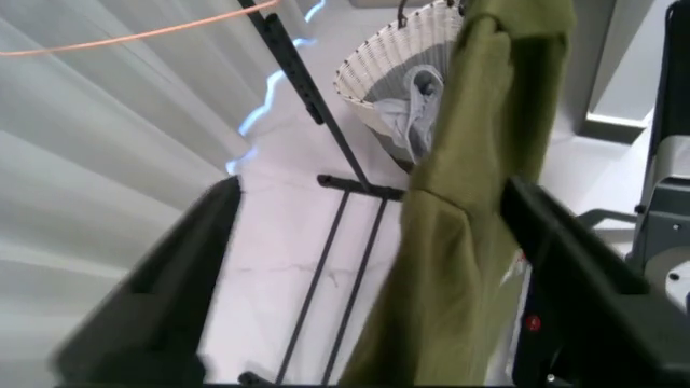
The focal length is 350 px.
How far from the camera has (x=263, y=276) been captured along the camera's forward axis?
1233mm

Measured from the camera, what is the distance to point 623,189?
1.005m

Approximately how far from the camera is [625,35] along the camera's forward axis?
795 millimetres

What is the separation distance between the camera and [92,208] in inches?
39.79

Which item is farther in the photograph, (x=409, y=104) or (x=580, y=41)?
(x=580, y=41)

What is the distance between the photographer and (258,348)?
1.133 m

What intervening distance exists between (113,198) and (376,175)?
846mm

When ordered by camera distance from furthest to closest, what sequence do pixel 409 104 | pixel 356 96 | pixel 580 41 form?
pixel 580 41, pixel 356 96, pixel 409 104

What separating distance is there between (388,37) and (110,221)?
3.254ft

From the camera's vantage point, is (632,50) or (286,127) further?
(286,127)

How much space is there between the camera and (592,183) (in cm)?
103.8

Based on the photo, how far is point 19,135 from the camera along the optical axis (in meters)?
0.809

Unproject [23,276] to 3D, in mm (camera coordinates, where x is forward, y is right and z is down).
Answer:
(891, -827, 214)

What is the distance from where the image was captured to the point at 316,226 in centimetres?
124.7

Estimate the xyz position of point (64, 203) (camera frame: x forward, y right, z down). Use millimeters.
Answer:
(940, -761, 25)

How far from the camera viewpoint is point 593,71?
1159 millimetres

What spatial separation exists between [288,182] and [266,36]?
0.792 meters

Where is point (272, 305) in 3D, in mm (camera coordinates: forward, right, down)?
(1180, -240, 378)

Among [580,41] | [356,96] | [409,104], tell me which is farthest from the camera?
[580,41]

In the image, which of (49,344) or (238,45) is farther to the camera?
(238,45)

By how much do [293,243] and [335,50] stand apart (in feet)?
2.936

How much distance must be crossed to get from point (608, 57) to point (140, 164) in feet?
4.528

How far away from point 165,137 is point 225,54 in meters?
0.401
